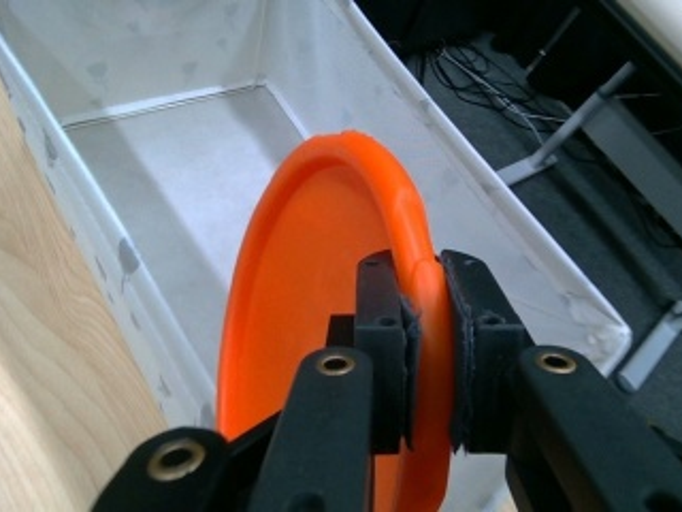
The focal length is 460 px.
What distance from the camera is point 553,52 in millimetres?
1713

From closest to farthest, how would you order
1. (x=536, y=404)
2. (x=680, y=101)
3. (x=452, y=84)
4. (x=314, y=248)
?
(x=536, y=404) → (x=314, y=248) → (x=680, y=101) → (x=452, y=84)

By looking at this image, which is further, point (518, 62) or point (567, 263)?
point (518, 62)

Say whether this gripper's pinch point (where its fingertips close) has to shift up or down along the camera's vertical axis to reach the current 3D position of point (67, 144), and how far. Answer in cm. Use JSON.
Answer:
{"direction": "up", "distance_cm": 6.7}

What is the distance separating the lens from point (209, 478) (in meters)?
0.06

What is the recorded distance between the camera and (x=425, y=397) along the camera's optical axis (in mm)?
83

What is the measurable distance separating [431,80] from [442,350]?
6.190 ft

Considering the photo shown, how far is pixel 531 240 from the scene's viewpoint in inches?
14.30

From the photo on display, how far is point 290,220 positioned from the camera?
0.21 meters

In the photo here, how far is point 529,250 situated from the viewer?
37.1 cm

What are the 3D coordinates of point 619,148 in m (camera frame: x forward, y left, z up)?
(1.373, -0.871, 0.337)

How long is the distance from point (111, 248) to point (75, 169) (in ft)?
0.16

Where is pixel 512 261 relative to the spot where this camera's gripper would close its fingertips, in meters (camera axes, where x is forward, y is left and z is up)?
(0.279, -0.131, 0.002)

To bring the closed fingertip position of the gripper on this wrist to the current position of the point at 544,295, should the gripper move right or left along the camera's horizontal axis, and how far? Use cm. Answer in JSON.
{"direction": "right", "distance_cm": 15.3}

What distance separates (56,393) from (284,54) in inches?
16.04

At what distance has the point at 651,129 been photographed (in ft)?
4.40

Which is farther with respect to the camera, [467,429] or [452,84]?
[452,84]

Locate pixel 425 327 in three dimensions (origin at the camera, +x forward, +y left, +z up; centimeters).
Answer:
(8.5, -1.6, -1.3)

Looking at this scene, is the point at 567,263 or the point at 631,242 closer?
the point at 567,263

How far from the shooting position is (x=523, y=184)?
5.366 feet

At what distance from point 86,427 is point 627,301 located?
5.368 ft

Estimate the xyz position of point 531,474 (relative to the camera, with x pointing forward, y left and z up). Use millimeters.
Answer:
(67, -29, -33)

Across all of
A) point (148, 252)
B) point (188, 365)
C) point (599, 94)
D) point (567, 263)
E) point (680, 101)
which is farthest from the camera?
point (599, 94)

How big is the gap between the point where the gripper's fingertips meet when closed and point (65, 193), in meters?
0.31

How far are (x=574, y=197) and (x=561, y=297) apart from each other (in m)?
1.52

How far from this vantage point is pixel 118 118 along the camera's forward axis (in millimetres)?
506
